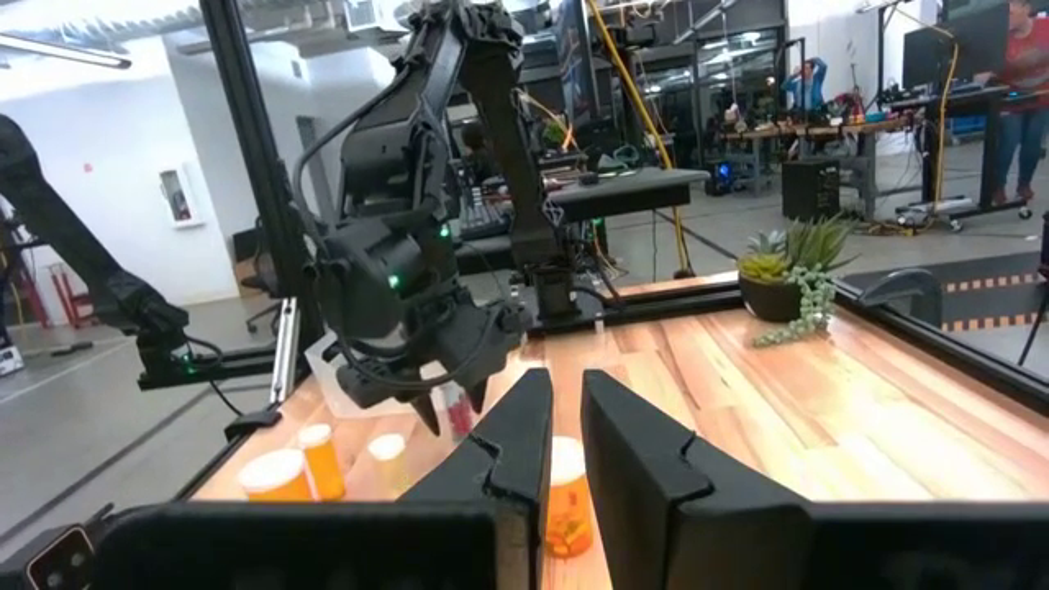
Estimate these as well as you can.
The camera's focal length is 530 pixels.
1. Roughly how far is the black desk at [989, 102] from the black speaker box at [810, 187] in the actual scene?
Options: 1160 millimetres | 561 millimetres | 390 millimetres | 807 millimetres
1160 millimetres
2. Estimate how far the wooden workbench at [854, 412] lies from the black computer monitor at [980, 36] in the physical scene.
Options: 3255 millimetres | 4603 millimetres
4603 millimetres
